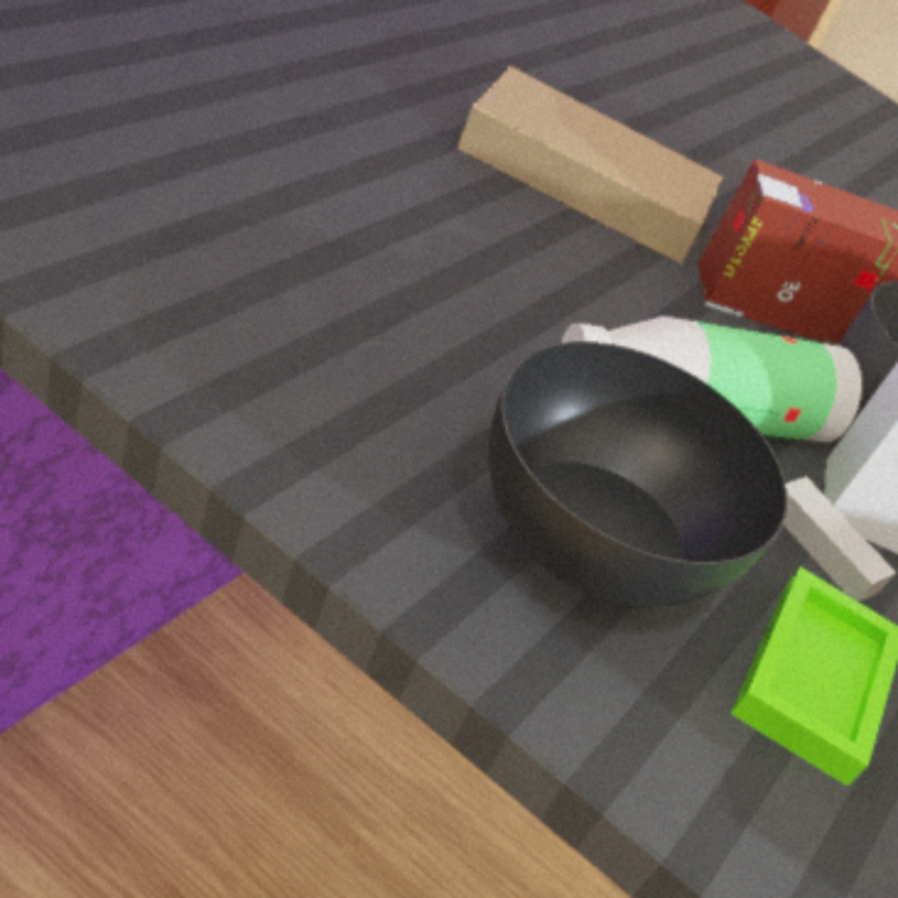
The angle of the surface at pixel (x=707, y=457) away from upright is 21 deg.
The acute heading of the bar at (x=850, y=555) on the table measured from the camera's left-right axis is 56 deg.
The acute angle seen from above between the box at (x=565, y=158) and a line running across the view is 21 deg.
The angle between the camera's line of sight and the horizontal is 40 deg.
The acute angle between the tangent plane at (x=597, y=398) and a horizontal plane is 69 deg.
